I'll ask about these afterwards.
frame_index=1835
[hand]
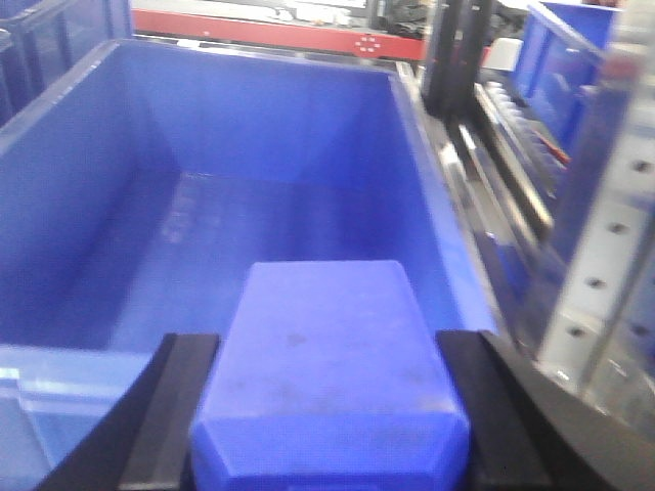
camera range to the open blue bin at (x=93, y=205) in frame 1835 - 55 centimeters
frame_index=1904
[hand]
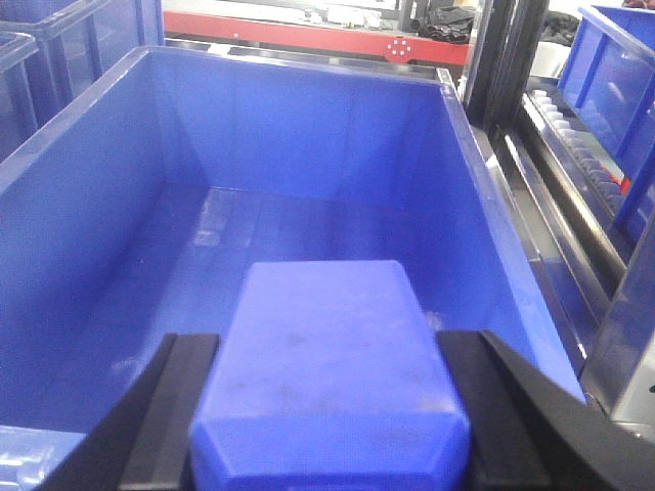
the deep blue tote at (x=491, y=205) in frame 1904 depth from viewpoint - 38 centimeters
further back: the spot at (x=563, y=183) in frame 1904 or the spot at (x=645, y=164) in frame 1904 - The spot at (x=563, y=183) in frame 1904
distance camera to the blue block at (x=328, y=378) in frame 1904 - 8 centimeters
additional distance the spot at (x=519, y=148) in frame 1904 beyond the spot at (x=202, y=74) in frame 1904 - 29 centimeters
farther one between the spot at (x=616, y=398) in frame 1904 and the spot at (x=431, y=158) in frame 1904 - The spot at (x=431, y=158) in frame 1904
